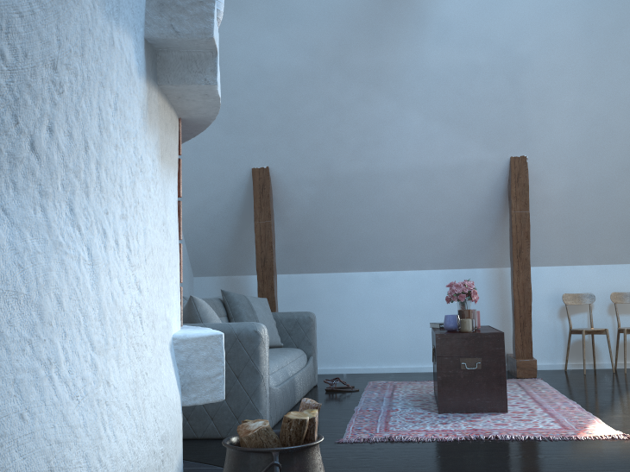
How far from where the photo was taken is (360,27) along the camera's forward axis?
5.84 m

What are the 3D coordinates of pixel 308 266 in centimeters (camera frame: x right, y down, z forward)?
(-6, 29, 730)

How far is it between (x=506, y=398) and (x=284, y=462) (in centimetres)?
270

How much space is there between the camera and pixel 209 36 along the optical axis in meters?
2.09

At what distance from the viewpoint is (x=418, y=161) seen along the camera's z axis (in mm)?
6514

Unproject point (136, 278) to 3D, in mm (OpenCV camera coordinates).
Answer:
(-438, 104, 1904)

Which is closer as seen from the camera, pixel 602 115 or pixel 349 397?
pixel 349 397

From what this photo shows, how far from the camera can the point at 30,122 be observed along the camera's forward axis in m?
1.60

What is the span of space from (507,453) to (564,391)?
222 cm

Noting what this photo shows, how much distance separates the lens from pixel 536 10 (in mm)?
5652

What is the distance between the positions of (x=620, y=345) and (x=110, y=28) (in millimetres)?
6237

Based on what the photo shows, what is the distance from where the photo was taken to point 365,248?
7117mm

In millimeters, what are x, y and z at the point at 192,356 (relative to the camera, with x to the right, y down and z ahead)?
(-363, 356, 2286)

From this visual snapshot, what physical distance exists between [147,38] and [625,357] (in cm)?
567

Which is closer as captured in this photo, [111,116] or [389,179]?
[111,116]

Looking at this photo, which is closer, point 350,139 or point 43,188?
point 43,188

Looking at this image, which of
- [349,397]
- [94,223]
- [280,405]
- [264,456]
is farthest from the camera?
[349,397]

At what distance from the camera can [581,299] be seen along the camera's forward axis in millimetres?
6932

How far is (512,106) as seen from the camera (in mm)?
6138

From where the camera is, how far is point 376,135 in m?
6.40

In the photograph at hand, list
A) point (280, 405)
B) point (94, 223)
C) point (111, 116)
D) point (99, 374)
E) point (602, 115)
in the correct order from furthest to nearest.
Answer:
point (602, 115) > point (280, 405) > point (111, 116) > point (94, 223) > point (99, 374)

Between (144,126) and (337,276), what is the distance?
5.34m

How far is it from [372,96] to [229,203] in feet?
5.47
